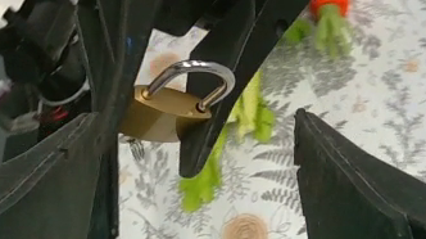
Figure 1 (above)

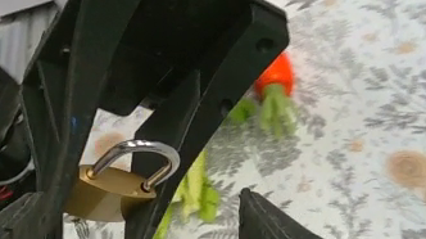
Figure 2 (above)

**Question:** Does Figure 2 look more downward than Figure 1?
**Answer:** no

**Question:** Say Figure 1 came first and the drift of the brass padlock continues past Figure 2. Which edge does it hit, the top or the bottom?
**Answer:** the bottom

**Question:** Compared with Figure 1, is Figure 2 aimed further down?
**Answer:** no

